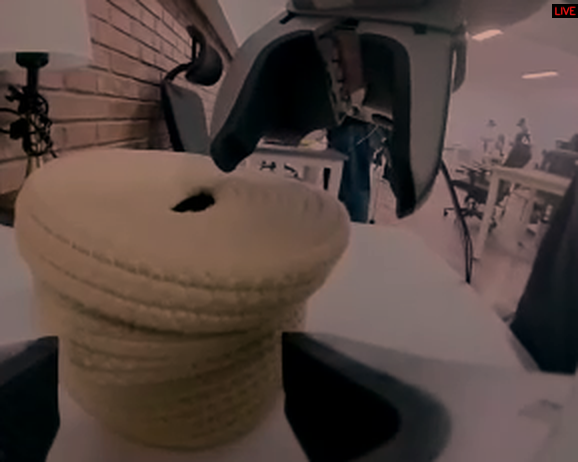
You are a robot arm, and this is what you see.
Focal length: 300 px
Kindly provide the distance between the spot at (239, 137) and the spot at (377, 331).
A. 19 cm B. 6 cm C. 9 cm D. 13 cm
A

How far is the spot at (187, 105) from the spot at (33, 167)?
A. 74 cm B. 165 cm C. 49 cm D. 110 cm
A

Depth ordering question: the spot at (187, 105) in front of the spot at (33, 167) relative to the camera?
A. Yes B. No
B

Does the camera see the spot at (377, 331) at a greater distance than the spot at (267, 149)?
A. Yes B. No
B

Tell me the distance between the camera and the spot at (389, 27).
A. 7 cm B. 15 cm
B

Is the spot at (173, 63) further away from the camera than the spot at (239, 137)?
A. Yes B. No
A

